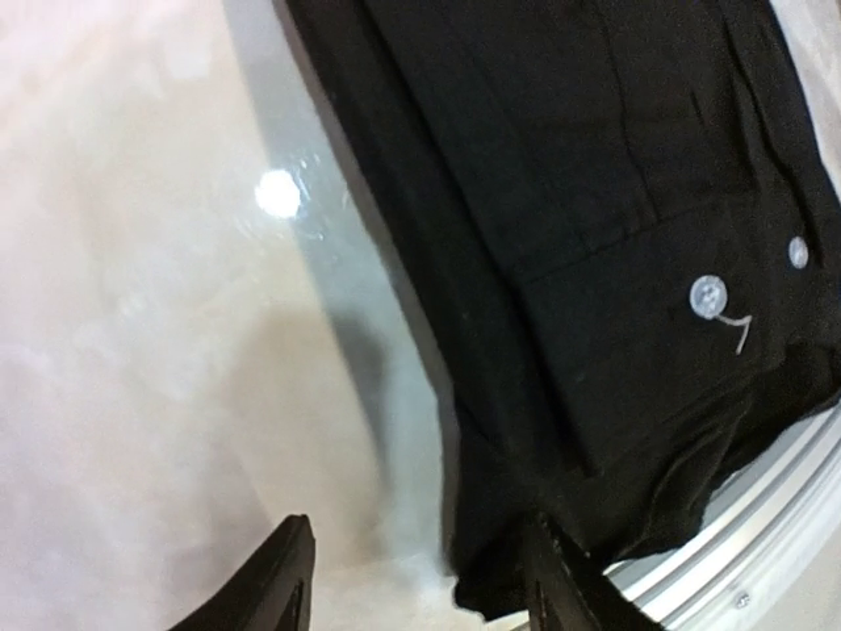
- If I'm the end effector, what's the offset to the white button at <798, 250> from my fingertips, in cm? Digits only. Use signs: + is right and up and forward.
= (15.8, 5.1, 7.4)
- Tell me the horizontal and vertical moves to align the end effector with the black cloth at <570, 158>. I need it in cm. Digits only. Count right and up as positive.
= (4.1, 7.7)
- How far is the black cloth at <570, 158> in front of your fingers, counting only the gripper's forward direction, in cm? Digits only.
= 5.5
